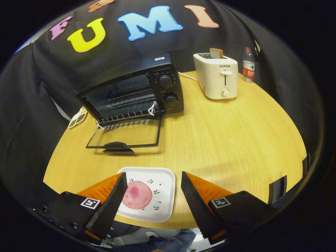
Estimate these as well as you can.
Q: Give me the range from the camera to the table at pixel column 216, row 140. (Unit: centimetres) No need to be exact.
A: 26
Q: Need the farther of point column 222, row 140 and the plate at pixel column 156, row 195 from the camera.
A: point column 222, row 140
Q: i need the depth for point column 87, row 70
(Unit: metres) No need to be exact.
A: 0.54
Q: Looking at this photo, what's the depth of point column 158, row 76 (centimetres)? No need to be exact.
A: 25
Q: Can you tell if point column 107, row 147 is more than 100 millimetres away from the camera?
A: yes
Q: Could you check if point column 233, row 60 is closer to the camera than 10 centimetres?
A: no
